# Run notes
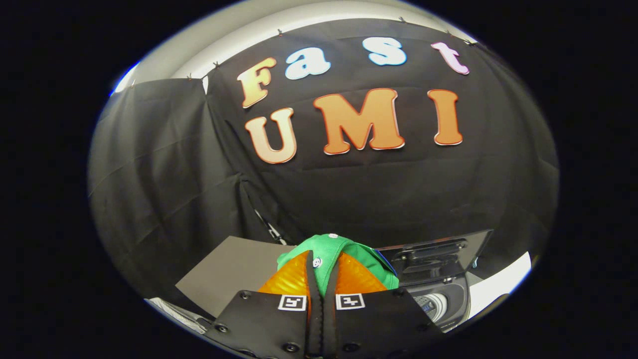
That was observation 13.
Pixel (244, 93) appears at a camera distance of 72.1 centimeters.
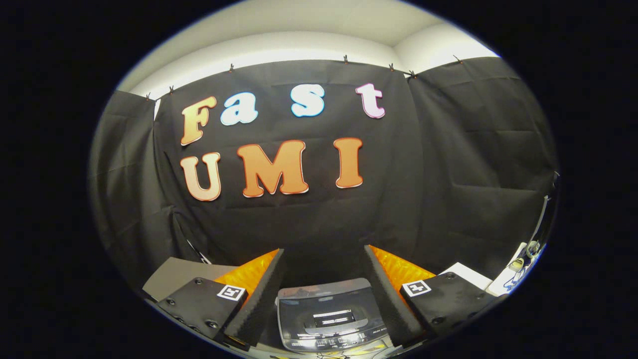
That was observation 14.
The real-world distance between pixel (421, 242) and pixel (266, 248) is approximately 114.4 centimeters.
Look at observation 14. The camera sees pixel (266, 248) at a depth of 91.4 centimeters.
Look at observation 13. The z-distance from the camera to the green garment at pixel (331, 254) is 11.5 centimeters.
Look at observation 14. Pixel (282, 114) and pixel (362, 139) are 50.7 centimeters apart.
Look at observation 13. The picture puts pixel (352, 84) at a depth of 60.9 centimeters.
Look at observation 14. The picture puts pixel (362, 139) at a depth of 92.7 centimeters.
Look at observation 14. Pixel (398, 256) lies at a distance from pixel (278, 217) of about 98.2 centimeters.
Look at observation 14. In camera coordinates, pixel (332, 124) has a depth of 88.0 centimeters.
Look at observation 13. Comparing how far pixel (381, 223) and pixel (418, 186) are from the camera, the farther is pixel (381, 223).
